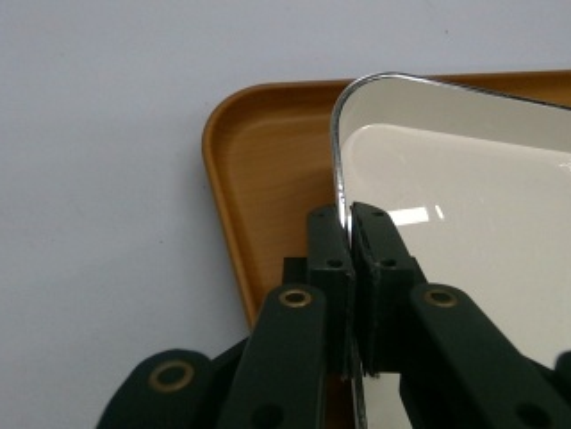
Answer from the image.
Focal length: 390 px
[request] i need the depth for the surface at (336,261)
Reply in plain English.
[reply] Approximately 3.2 inches.
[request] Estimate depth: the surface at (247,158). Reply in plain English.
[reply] Close to 5.9 inches.
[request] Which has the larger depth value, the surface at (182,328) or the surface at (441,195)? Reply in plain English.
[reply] That's the surface at (441,195).
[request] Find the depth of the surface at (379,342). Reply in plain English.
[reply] It's roughly 3.1 inches from the lens.
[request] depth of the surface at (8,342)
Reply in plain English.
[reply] About 4.2 inches.
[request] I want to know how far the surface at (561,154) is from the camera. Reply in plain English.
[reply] That's 7.1 inches.
